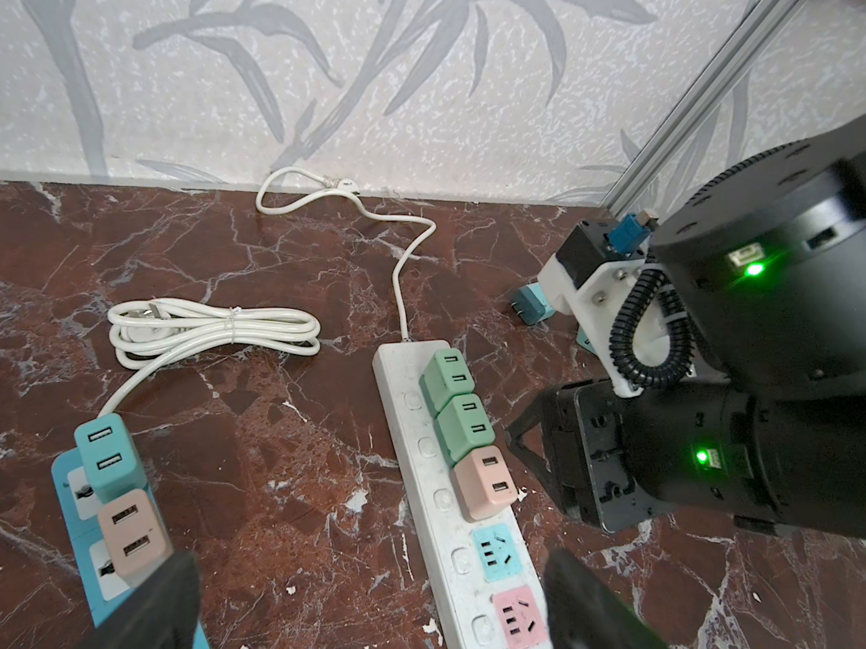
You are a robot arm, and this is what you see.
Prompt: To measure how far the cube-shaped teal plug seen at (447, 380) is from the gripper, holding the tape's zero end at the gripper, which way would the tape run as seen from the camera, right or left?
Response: right

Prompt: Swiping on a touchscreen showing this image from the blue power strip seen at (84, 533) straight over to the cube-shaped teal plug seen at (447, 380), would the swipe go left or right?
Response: right

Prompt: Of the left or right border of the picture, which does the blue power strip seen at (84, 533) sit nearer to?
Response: left

